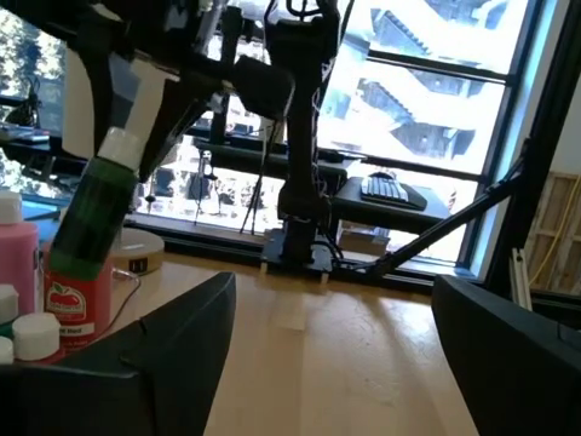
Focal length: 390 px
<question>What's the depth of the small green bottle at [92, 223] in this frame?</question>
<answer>9.6 in.</answer>
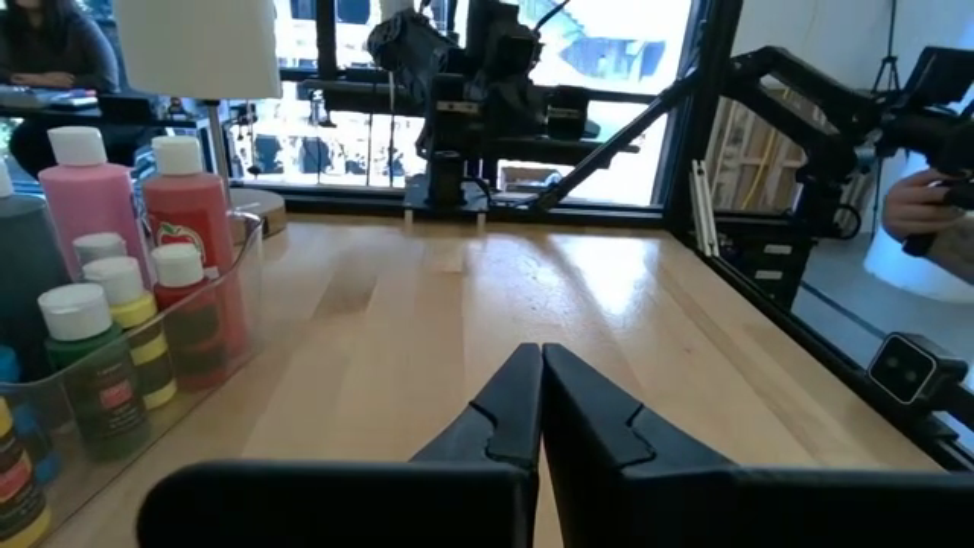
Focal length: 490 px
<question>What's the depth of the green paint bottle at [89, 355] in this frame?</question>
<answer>9.8 in.</answer>
